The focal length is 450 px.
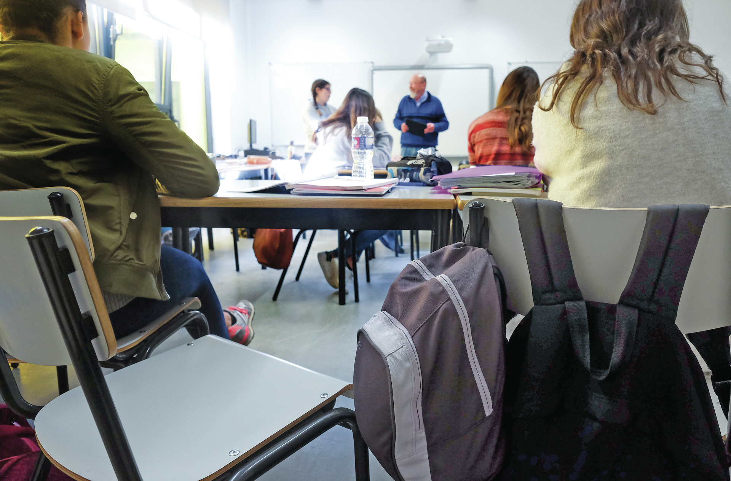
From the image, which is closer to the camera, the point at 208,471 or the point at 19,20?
the point at 208,471

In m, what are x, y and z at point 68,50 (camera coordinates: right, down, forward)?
(-0.61, -0.39, 0.93)

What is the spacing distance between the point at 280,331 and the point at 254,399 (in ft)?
4.59

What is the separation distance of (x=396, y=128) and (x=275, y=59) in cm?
223

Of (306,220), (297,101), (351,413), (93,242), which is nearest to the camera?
(351,413)

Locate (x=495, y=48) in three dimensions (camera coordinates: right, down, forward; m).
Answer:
(1.79, -2.63, 6.18)

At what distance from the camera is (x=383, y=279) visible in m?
2.90

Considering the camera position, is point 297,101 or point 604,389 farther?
point 297,101

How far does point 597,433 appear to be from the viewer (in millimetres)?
648

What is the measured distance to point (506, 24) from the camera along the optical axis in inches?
240

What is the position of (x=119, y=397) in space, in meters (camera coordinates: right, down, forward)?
(-0.42, 0.27, 0.76)

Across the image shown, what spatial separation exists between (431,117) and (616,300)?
458 cm

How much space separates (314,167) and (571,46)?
242cm

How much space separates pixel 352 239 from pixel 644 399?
1959mm

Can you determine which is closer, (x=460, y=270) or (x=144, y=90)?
(x=460, y=270)

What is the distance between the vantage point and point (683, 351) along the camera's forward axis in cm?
60

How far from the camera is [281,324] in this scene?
86.6 inches

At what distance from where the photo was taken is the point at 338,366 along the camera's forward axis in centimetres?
177

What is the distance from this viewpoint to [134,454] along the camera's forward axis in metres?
0.63

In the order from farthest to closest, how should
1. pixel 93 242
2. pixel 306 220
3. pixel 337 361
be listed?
pixel 337 361
pixel 306 220
pixel 93 242

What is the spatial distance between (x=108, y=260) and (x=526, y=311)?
828 millimetres

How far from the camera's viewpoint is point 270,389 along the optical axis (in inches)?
30.5

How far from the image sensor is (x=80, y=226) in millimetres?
834
